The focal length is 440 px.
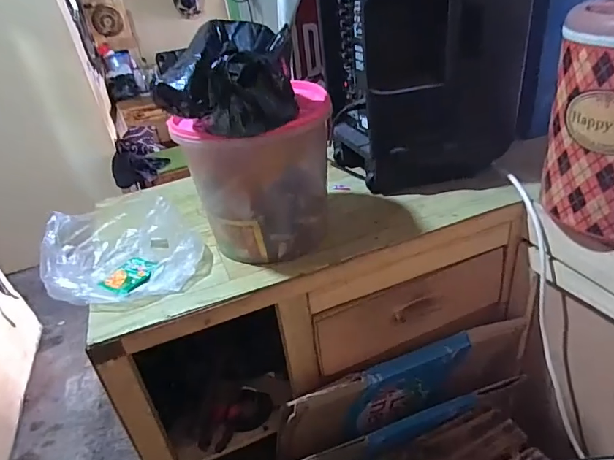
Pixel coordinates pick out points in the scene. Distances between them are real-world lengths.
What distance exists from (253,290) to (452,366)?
494mm

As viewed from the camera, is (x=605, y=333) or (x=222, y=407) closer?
(x=605, y=333)

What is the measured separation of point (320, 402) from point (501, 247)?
1.515ft

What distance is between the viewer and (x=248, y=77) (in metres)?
0.58

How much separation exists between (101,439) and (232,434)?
1.21 metres

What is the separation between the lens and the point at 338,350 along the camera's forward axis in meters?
0.81

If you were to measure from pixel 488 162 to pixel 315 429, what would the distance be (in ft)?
2.15

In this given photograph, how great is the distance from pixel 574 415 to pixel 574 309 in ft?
0.75

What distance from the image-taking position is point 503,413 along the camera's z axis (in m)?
0.91

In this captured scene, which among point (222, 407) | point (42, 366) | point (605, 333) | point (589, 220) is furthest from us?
point (42, 366)

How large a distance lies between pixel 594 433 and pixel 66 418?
6.288ft

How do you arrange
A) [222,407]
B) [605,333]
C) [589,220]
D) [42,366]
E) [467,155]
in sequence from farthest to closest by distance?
[42,366], [467,155], [222,407], [605,333], [589,220]

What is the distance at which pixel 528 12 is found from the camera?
789 mm

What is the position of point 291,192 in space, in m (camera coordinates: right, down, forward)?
(-0.026, -0.062, 0.729)

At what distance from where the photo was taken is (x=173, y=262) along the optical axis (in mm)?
725

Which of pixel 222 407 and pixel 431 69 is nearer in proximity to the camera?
pixel 222 407

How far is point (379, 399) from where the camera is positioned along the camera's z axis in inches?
35.13

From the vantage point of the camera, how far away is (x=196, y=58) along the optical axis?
58.5cm

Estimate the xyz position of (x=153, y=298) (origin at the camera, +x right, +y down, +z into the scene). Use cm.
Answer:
(-25.6, 11.4, 74.1)

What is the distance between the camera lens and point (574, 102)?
653 millimetres

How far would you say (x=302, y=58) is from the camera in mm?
1320

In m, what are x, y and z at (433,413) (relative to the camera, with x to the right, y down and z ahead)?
(0.260, 0.377, 0.910)

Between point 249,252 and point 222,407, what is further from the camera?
point 222,407
